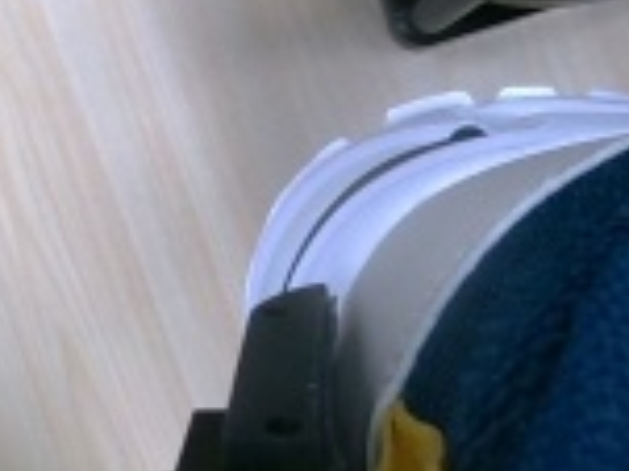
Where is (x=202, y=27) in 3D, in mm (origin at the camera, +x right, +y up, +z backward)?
(-43, 80, -359)

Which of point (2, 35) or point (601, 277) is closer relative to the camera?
point (601, 277)

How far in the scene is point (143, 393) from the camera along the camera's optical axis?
0.365 meters

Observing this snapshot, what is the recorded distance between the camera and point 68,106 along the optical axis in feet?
1.168

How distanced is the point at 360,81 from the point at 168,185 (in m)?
0.086

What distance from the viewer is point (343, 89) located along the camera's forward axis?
0.365m

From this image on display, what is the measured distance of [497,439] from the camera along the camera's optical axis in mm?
71

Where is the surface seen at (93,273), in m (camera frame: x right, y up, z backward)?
(-0.087, -0.015, -0.360)

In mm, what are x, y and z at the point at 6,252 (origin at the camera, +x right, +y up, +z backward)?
(-120, -7, -357)

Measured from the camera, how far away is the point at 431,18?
0.337m

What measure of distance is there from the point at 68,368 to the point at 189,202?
82mm

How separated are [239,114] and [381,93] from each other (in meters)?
0.057

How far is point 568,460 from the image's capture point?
0.068m

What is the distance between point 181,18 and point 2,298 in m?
0.129

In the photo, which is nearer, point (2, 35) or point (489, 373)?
point (489, 373)

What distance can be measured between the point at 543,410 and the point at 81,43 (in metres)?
0.317

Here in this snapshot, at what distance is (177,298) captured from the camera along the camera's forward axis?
0.364 meters

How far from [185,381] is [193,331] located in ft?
0.068

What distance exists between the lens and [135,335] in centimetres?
36.3

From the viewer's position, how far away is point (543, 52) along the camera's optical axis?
14.61 inches
